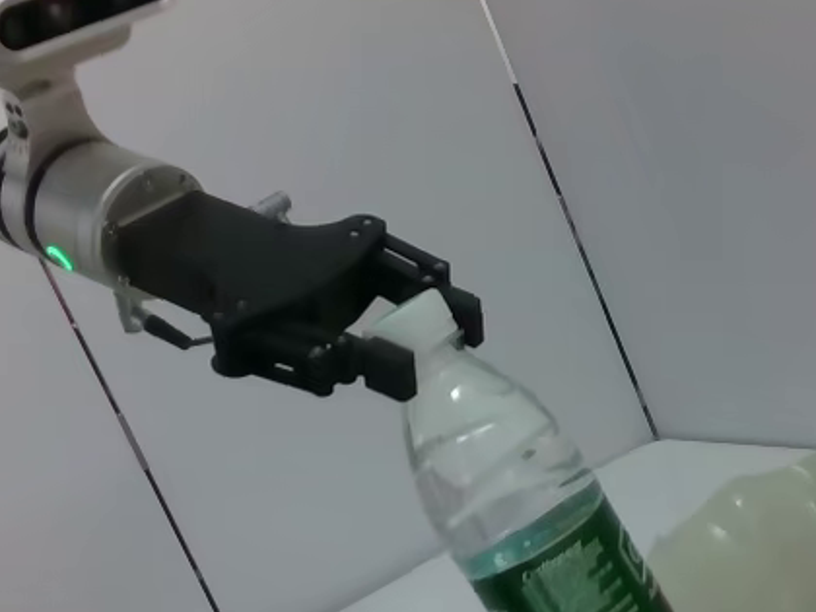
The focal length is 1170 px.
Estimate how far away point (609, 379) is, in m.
1.031
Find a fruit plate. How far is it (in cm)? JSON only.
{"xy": [752, 570], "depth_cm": 61.8}
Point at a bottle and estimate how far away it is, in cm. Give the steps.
Position in the image: (515, 502)
Opposite edges: (459, 563), (594, 479)
Span in pixels = sqrt((594 - 459)**2 + (563 - 479)**2) = 159 px
Physical span ~ 5.7 cm
Depth = focal length * physical span / span in pixels = 1170 * 5.7 / 159 = 41.9 cm
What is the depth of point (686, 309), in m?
0.915
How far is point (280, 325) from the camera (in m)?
0.420
